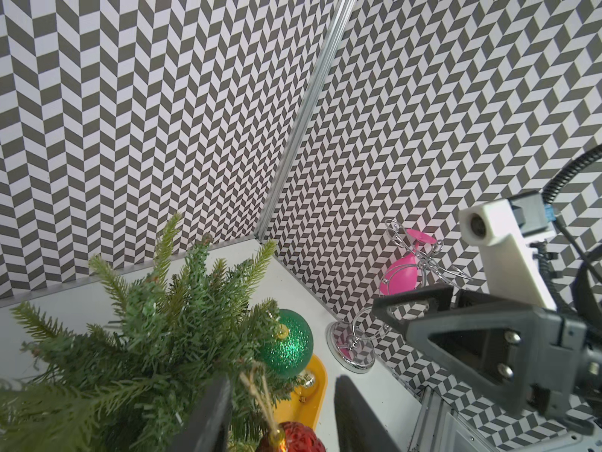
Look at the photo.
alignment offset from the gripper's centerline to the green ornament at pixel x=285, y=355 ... 2 centimetres to the right and 9 centimetres down.
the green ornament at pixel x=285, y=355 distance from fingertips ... 12 centimetres.
